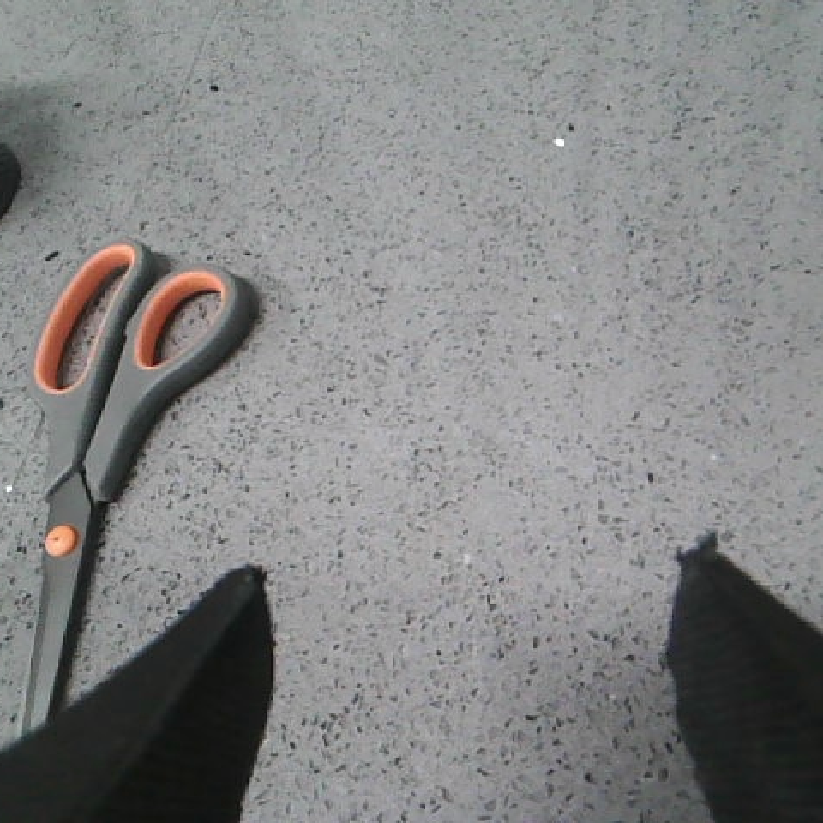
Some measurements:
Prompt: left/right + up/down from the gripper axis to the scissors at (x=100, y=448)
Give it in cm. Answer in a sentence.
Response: Move 12.4 centimetres to the left and 4.6 centimetres down.

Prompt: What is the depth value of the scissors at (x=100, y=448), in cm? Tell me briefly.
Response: 28.3 centimetres, roughly.

